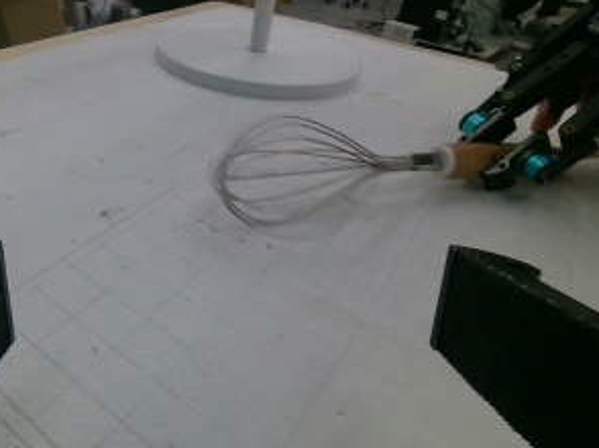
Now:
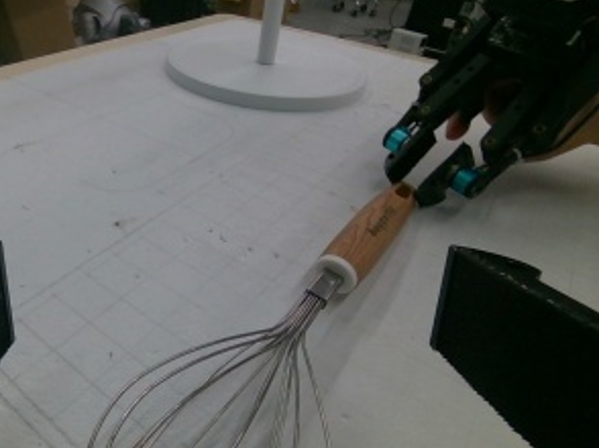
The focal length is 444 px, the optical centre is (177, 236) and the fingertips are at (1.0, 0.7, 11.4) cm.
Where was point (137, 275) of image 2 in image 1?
[124, 267]
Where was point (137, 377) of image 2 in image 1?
[123, 374]
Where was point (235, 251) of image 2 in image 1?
[226, 242]
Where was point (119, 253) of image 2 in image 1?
[105, 244]
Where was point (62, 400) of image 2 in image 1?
[42, 398]
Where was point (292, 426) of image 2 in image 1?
[285, 425]
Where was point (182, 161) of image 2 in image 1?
[171, 150]
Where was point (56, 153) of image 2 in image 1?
[40, 141]
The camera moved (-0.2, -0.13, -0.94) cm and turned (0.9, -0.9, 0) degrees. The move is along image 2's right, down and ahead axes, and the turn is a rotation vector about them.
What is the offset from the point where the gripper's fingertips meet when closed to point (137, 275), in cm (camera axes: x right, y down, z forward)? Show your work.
Same point in image 1: (124, 267)
Lens distortion: small
With the camera's turn undone = (124, 267) rotated by (-0.9, 0.9, 0) degrees = (131, 274)
Parallax in x = 131 - 137 = -6 px, too small to triangulate
Depth by eye ≈ 21.9 cm
Right of the camera = (x - centre x) × depth / focal length = (137 - 177) × 21.9 / 444 = -2.0 cm
Down from the camera = (y - centre y) × depth / focal length = (275 - 236) × 21.9 / 444 = 1.9 cm
From the fingertips = (right, down, depth) - fingertips = (-2.0, 1.9, 21.9) - (1.0, 0.7, 11.4) = (-3.0, 1.2, 10.5) cm
If I closed now, would that point be between the fingertips? no
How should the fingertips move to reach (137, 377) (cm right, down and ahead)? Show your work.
Same point in image 1: (123, 374)
Lens distortion: small
With the camera's turn undone = (123, 374) rotated by (-0.9, 0.9, 0) degrees = (130, 381)
Parallax in x = 130 - 137 = -7 px, too small to triangulate
Depth by eye ≈ 17.3 cm
Right of the camera = (x - centre x) × depth / focal length = (137 - 177) × 17.3 / 444 = -1.6 cm
Down from the camera = (y - centre y) × depth / focal length = (377 - 236) × 17.3 / 444 = 5.5 cm
From the fingertips = (right, down, depth) - fingertips = (-1.6, 5.5, 17.3) - (1.0, 0.7, 11.4) = (-2.6, 4.8, 5.9) cm
If I closed now, would that point be between the fingertips? no
